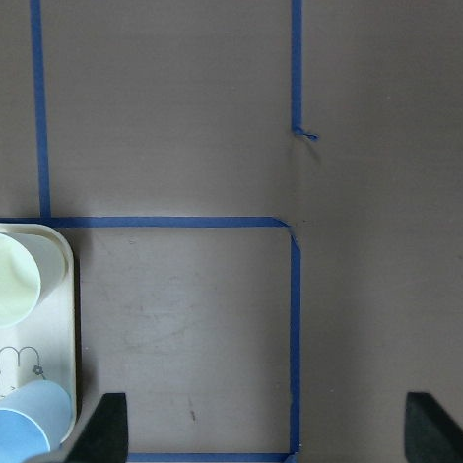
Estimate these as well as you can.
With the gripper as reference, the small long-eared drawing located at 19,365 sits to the left.
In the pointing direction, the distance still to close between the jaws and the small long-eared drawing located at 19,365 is 283 millimetres.
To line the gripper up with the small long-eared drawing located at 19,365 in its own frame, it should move 230 millimetres to the left and 104 millimetres down.
